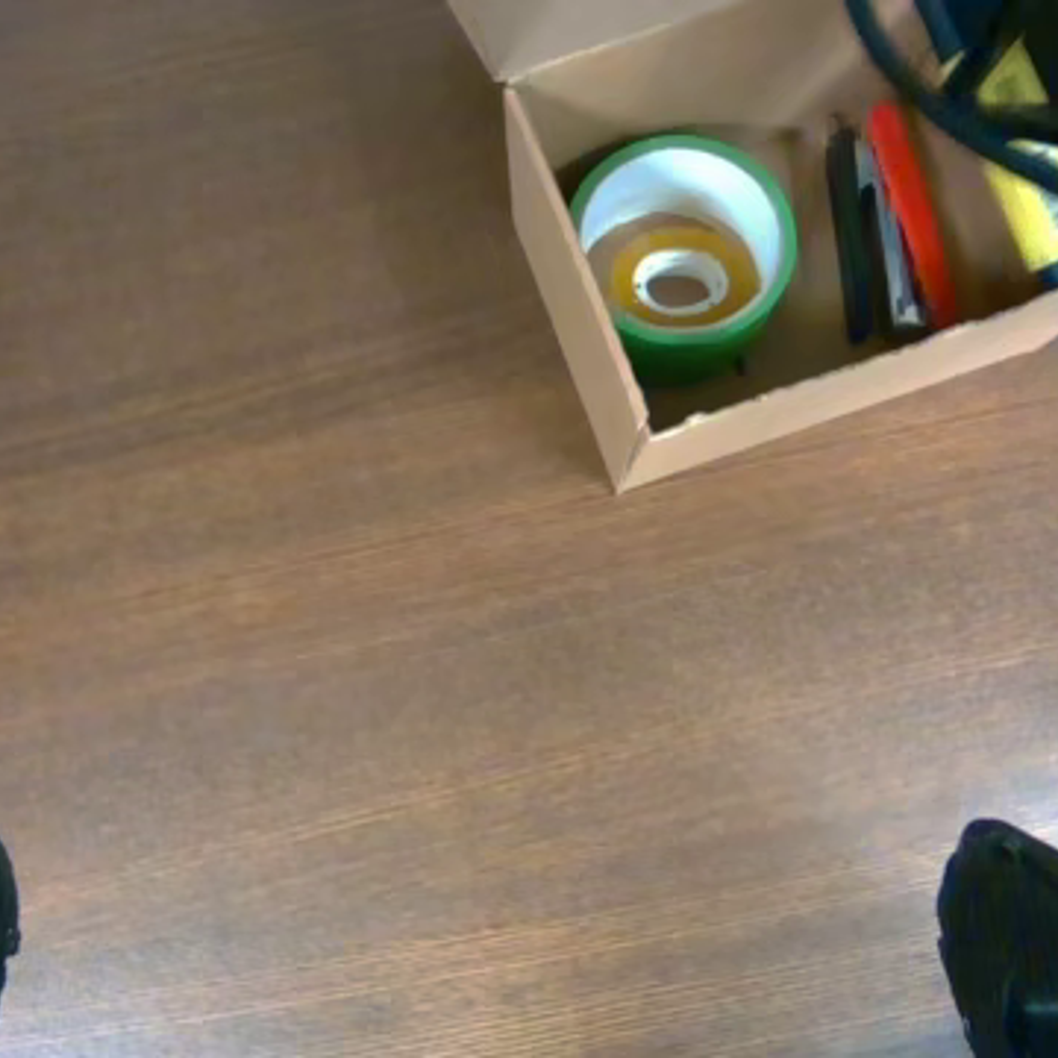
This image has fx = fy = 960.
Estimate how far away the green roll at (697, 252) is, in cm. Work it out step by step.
Actual span ≈ 9.3 cm
Opposite edges: (650, 139), (740, 356)
Span in the image = sqrt((740 - 650)^2 + (356 - 139)^2) = 235 px
Distance = focal length * actual span / span in the image = 960 * 9.3 / 235 = 38.0 cm
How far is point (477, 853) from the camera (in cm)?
38.6
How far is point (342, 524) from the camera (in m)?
0.414
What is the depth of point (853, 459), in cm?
40.5
